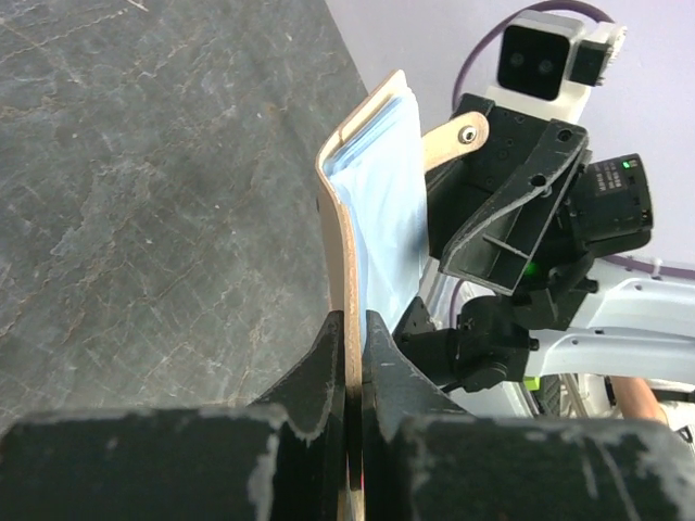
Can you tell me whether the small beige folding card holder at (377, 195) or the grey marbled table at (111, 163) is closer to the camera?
Closer: the small beige folding card holder
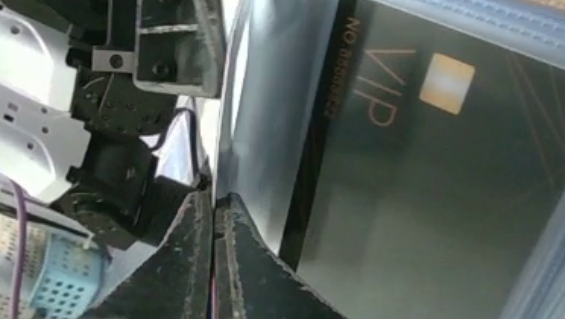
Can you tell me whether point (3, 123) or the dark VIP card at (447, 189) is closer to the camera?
Closer: the dark VIP card at (447, 189)
